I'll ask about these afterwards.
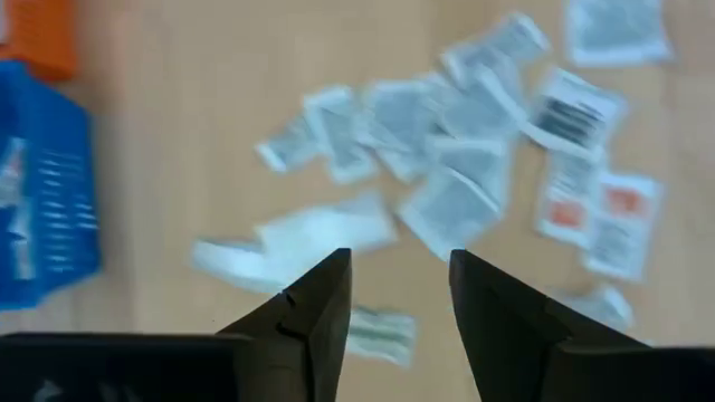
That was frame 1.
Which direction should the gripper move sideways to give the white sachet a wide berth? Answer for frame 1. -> left
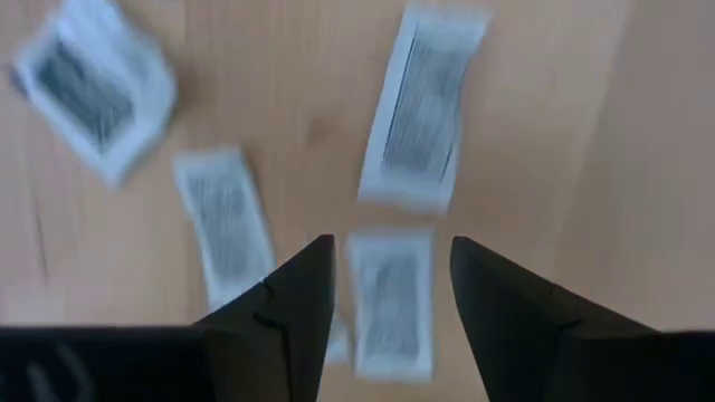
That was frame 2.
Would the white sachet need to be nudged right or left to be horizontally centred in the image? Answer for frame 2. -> right
